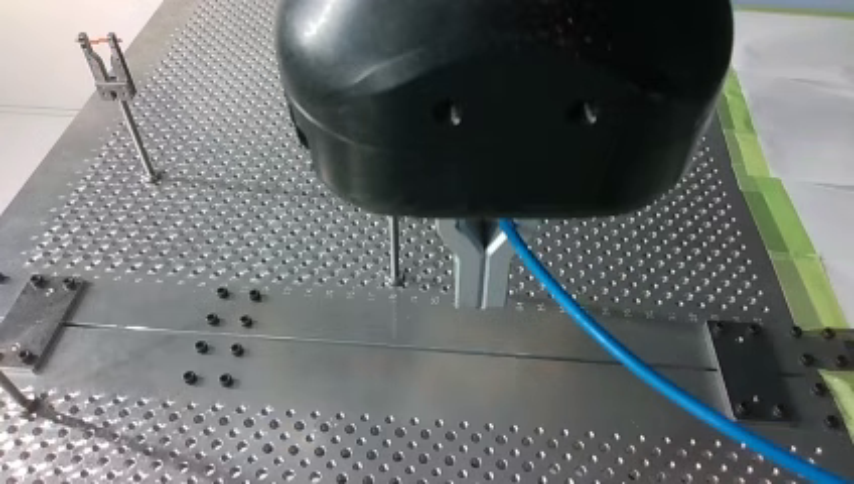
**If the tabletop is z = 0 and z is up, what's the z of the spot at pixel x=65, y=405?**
0.0 cm

